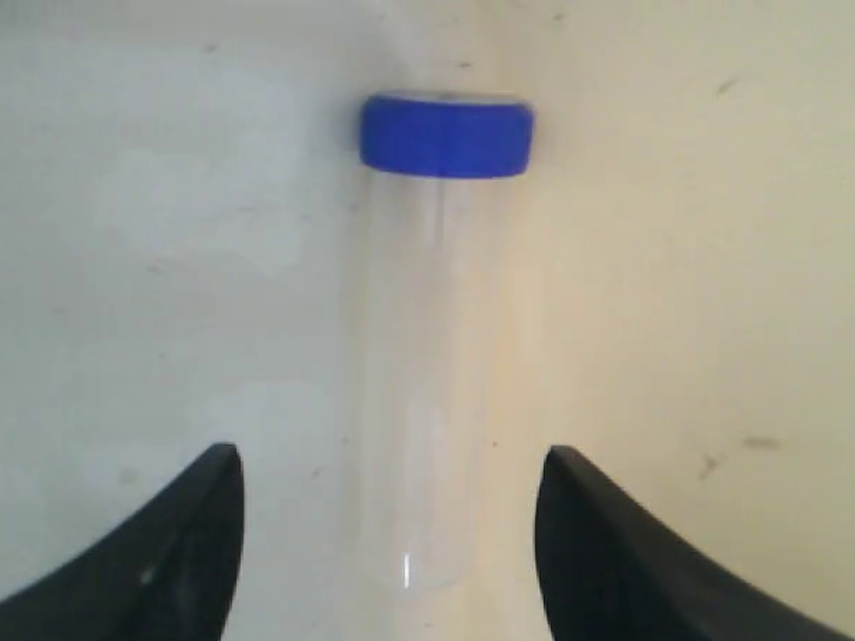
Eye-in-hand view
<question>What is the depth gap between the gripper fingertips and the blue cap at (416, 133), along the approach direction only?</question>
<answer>Roughly 28 mm</answer>
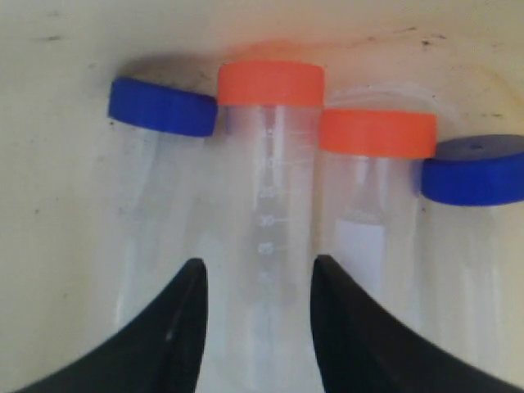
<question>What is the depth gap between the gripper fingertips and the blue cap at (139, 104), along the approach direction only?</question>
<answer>Roughly 15 mm</answer>
